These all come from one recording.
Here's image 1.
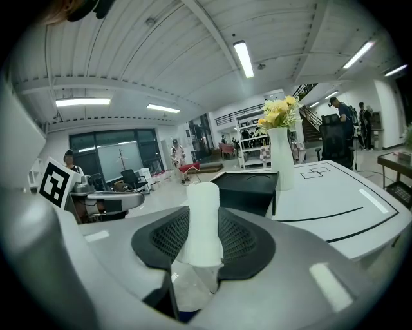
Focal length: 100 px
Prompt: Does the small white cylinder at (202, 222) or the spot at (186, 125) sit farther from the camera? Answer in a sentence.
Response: Of the small white cylinder at (202, 222) and the spot at (186, 125), the more remote from the camera is the spot at (186, 125).

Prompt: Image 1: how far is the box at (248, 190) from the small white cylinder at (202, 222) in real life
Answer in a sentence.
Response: Taking depth into account, the small white cylinder at (202, 222) and the box at (248, 190) are 0.22 meters apart.

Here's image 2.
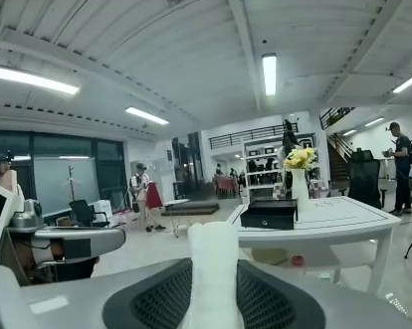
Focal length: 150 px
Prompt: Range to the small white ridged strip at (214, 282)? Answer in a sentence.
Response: The small white ridged strip at (214, 282) appears at a camera distance of 0.08 meters.

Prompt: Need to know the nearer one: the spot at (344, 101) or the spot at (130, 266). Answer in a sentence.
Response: Weighing the spot at (344, 101) against the spot at (130, 266) for camera distance, the nearer is the spot at (130, 266).

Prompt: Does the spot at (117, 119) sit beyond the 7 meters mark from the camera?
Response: no

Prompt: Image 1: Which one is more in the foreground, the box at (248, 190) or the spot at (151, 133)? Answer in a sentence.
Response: When the box at (248, 190) and the spot at (151, 133) are compared by distance to the camera, the closer is the box at (248, 190).

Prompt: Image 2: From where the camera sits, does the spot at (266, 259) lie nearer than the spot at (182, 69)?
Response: yes

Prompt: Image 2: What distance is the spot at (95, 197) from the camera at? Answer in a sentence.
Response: Along the camera's viewing axis, the spot at (95, 197) is 3.55 meters out.

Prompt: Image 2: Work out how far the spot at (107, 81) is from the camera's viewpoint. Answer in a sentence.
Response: The spot at (107, 81) lies at roughly 2.10 meters from the camera.

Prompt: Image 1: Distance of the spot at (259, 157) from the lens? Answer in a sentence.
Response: The distance from the camera to the spot at (259, 157) comes out to 3.55 meters.

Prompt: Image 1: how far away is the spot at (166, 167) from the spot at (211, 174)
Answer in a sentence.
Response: The 3D distance between the spot at (211, 174) and the spot at (166, 167) comes to 2.29 meters.

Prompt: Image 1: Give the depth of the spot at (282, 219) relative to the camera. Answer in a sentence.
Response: The estimated depth of the spot at (282, 219) from the camera is 0.19 meters.

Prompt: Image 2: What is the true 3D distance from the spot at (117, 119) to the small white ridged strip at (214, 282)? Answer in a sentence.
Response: Measured in 3D, the distance from the spot at (117, 119) to the small white ridged strip at (214, 282) is 4.60 meters.

